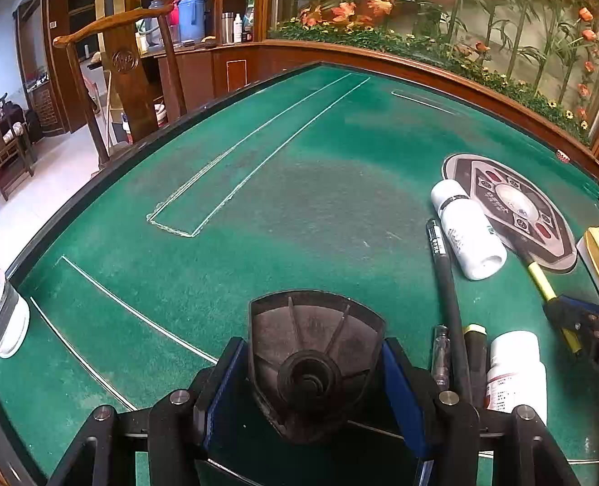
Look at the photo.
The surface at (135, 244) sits 17.4cm from the camera.
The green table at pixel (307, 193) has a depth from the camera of 21.5cm.
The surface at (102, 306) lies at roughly 13.8cm from the camera.
